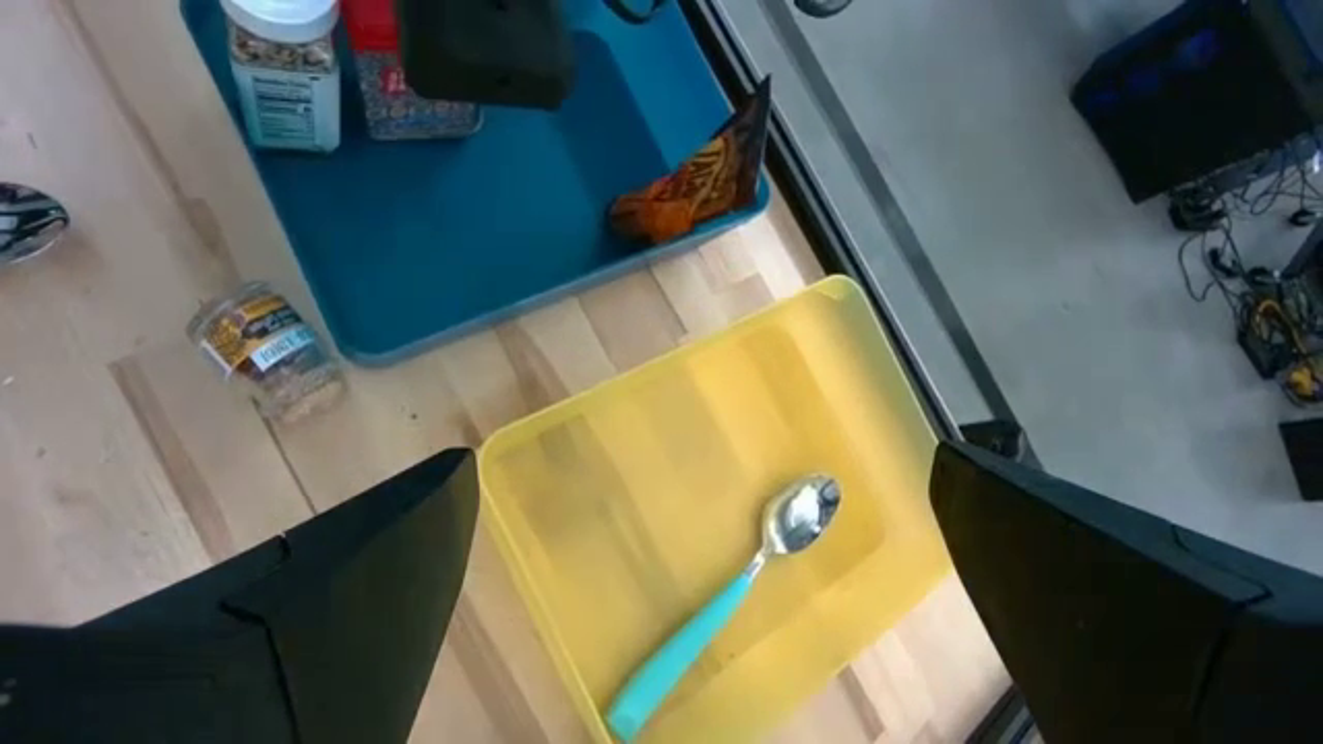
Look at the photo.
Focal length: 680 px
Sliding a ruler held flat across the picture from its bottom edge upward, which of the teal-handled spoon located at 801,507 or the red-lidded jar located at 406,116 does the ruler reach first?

The teal-handled spoon.

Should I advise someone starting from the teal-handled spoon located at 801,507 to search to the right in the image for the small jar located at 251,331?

No.

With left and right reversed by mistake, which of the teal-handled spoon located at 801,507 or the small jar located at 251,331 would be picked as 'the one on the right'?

The small jar.

